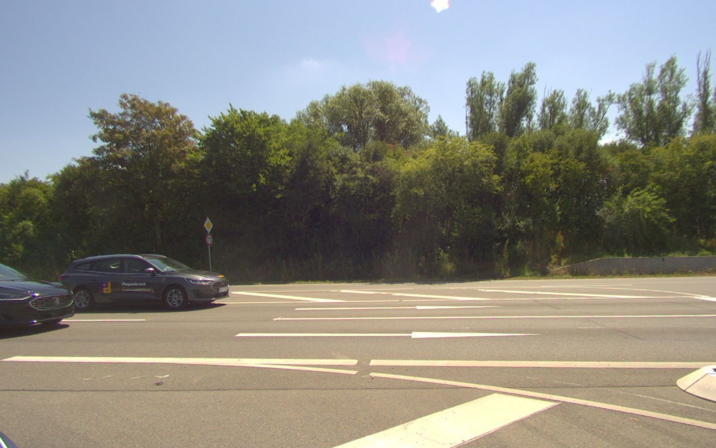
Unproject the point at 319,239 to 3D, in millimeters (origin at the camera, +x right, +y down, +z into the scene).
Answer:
(-2171, 838, 24723)

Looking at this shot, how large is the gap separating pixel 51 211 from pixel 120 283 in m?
20.7

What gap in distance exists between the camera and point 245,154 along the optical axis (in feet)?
76.9

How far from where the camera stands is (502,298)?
483 inches

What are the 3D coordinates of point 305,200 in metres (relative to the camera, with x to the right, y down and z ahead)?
(-2.94, -1.30, 24.80)

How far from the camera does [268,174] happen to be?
969 inches

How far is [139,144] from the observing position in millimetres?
22833

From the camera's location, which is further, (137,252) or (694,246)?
(137,252)

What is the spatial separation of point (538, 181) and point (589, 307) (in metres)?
15.3

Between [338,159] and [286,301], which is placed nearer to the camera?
[286,301]

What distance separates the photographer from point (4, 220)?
96.0 ft

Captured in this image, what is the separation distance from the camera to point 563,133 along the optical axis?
2783 centimetres

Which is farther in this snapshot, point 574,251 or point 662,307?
point 574,251

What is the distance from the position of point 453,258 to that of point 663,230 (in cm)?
1020

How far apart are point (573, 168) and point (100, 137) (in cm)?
2643

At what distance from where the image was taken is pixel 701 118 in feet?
107

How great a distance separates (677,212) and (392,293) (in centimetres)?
1767

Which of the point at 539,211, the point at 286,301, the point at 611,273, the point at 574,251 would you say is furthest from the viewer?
the point at 539,211

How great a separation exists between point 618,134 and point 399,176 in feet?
78.5

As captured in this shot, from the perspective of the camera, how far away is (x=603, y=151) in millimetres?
24373

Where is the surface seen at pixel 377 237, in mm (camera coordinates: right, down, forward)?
(1036, 711, 23794)

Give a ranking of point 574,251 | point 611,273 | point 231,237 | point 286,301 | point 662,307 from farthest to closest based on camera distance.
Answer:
point 231,237 > point 574,251 > point 611,273 > point 286,301 > point 662,307

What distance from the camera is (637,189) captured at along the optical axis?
23.2 meters
